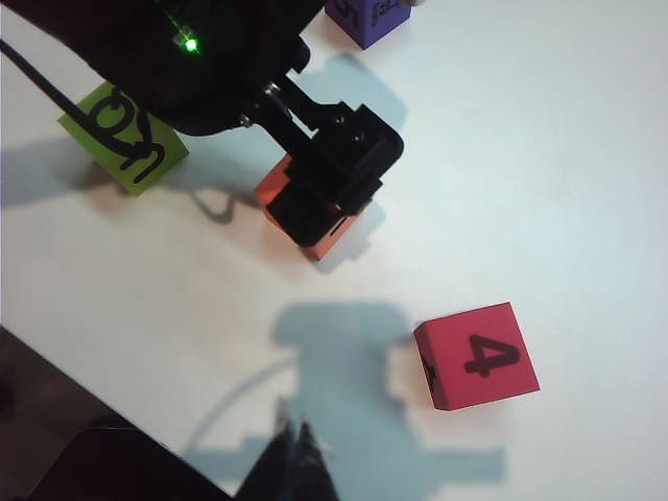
- The red cube at (476, 362) width in millimeters? Format: JSON
- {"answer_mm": 59}
- Okay, the lime-green block versus the red cube at (476, 362): which one's closer to the camera? Format: JSON
- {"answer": "red cube"}
